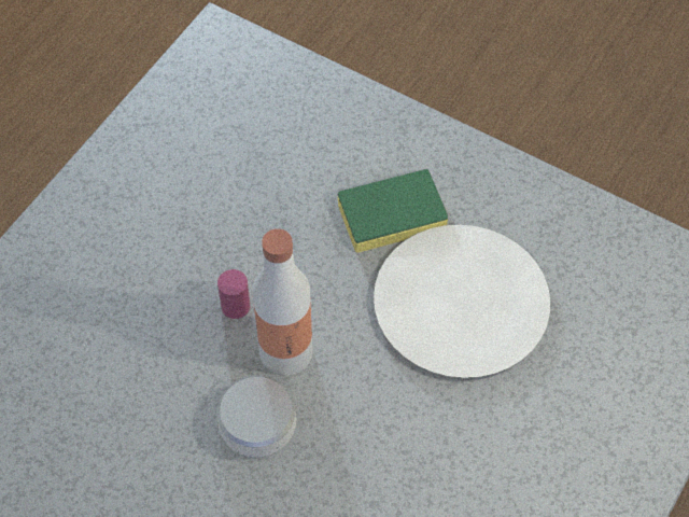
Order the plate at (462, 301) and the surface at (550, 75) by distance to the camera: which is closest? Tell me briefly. the plate at (462, 301)
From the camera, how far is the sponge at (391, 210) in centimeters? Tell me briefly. It's roughly 160 centimetres from the lens.
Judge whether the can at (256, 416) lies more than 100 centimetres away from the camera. Yes
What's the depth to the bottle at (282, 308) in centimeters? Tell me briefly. It's 140 centimetres away.
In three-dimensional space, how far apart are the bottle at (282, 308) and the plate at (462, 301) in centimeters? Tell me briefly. Around 26 centimetres.
